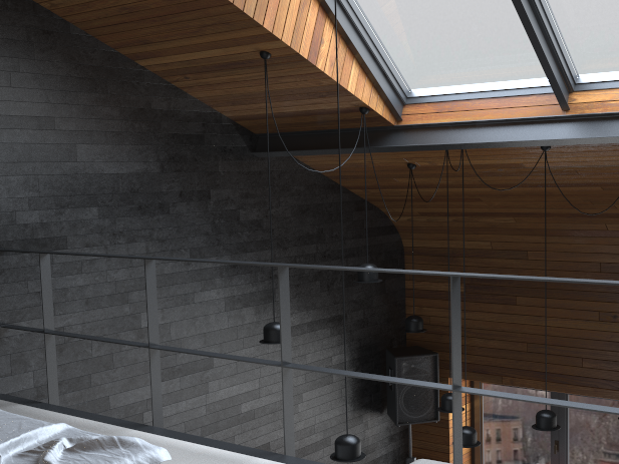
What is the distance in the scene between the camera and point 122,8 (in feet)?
18.4

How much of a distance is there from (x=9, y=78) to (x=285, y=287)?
2.58m

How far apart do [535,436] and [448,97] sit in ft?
13.7

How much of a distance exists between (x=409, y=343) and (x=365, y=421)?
39.7 inches

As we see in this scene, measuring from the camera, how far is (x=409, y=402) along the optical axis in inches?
335

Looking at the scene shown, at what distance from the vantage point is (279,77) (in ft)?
20.1

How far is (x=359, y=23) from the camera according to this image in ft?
20.0

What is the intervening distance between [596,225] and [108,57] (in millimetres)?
4269

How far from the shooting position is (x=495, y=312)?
28.0 ft

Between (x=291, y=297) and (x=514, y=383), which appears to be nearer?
(x=291, y=297)

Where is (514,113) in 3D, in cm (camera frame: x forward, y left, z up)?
(596, -138, 80)

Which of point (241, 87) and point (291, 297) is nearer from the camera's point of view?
point (241, 87)

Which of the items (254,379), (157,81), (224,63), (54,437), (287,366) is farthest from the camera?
(254,379)

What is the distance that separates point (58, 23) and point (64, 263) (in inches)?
61.4

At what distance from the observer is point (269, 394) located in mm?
7585

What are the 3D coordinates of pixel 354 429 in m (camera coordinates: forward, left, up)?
(8.55, -0.44, -1.92)

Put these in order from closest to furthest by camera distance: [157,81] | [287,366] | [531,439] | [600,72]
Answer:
1. [287,366]
2. [600,72]
3. [157,81]
4. [531,439]

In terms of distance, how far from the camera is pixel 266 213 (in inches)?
296

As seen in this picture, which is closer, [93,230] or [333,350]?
[93,230]

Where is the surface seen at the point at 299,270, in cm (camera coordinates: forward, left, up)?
(787, 9, -34)

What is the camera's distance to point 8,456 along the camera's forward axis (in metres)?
2.28

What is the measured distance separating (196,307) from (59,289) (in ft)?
4.06

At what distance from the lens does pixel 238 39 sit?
5.68 metres
